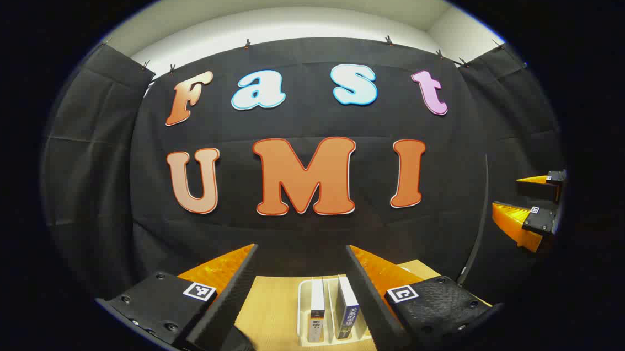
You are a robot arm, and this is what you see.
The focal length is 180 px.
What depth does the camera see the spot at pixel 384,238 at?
69.8 cm

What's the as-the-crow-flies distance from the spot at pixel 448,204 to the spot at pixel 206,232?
121.7 cm

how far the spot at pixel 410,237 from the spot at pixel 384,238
15.5 cm

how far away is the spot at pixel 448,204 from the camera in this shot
71.5 cm

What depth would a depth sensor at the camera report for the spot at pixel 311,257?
69.9 cm

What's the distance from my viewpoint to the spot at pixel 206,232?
66.6 cm

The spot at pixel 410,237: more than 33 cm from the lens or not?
Yep

